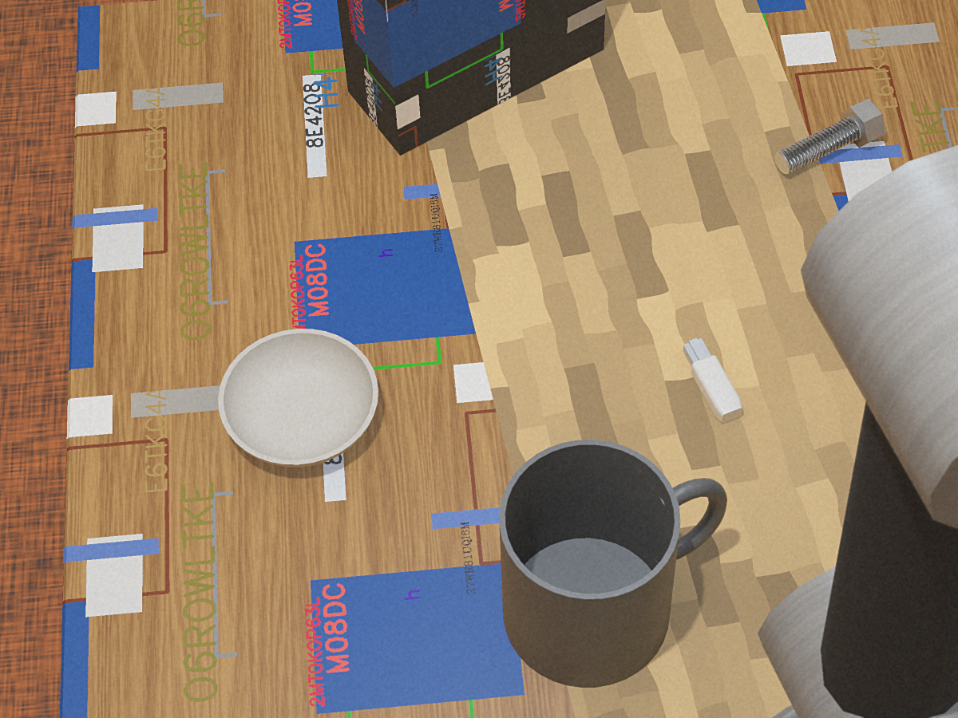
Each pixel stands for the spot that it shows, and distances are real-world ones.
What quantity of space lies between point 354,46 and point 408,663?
396 millimetres

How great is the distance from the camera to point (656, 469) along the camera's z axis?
1051 mm

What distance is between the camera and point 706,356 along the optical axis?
1203 mm

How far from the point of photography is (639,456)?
1.05 meters

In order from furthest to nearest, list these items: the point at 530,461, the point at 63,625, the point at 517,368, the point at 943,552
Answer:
the point at 517,368 → the point at 63,625 → the point at 530,461 → the point at 943,552

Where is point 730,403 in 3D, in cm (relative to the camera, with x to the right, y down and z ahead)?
(14.4, 2.5, 118.2)

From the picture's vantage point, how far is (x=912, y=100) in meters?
1.32

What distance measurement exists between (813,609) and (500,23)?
494 millimetres

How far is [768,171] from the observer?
1.29 meters

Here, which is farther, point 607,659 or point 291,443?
point 291,443

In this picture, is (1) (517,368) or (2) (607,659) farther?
(1) (517,368)

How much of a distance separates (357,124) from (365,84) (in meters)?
0.04

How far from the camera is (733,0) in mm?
1367

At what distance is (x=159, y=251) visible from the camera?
1267mm

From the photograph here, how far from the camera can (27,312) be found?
6.507 ft

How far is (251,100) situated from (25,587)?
2.183 ft

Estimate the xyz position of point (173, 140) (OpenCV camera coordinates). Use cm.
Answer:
(-19.5, -14.0, 131.5)
